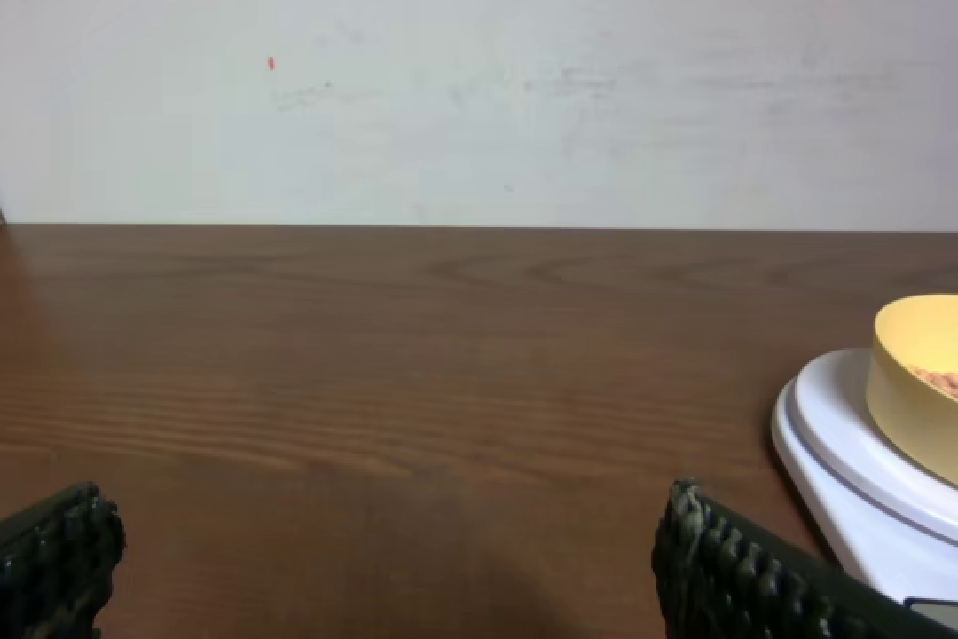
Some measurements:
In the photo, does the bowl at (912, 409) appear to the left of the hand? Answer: no
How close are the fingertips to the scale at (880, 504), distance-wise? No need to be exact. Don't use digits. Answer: eleven inches
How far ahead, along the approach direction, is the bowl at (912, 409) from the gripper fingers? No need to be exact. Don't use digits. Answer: five inches
